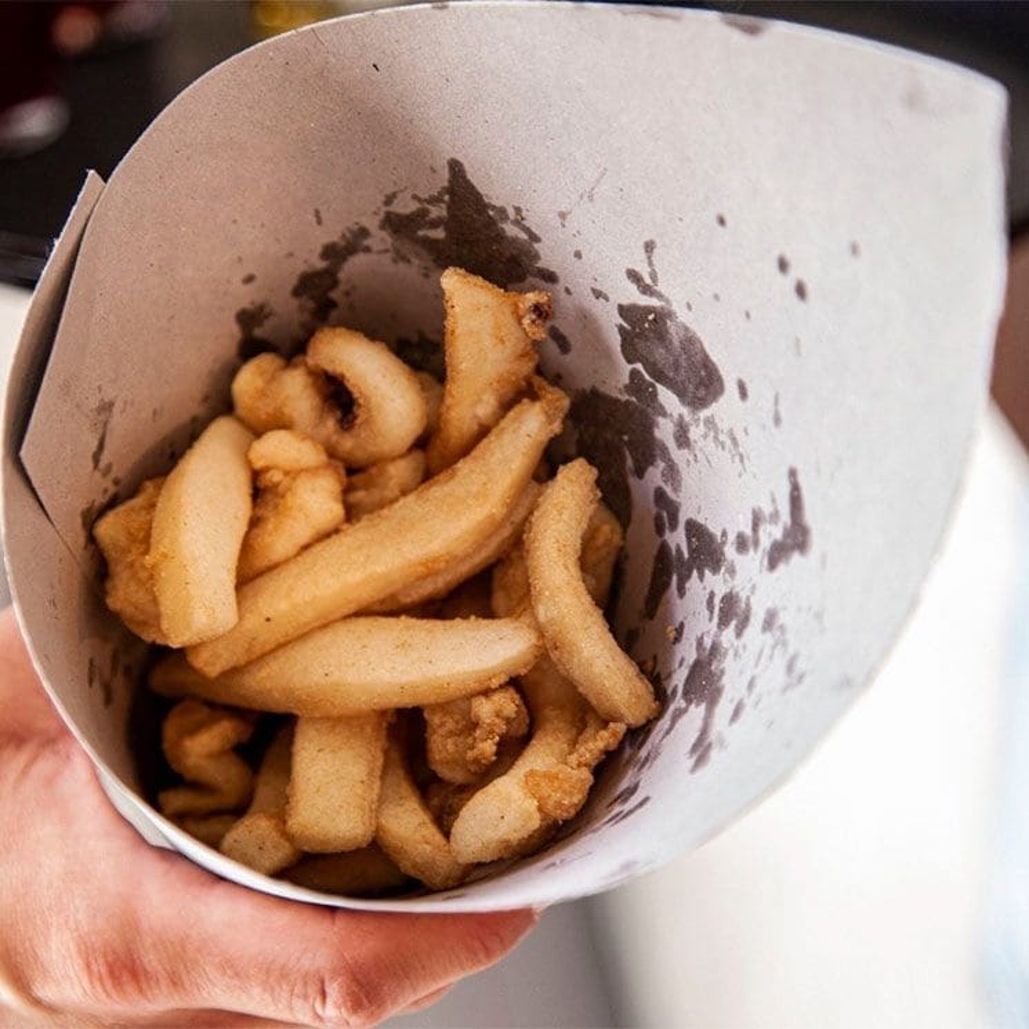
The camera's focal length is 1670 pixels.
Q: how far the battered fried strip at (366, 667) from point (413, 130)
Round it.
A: 0.11 meters
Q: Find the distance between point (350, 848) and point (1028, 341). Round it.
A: 0.21 meters
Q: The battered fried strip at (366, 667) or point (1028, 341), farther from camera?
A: point (1028, 341)
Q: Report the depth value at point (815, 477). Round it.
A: 0.29 meters
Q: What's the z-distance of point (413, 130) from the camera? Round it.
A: 0.33 meters
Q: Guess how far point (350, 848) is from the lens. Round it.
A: 0.33 meters
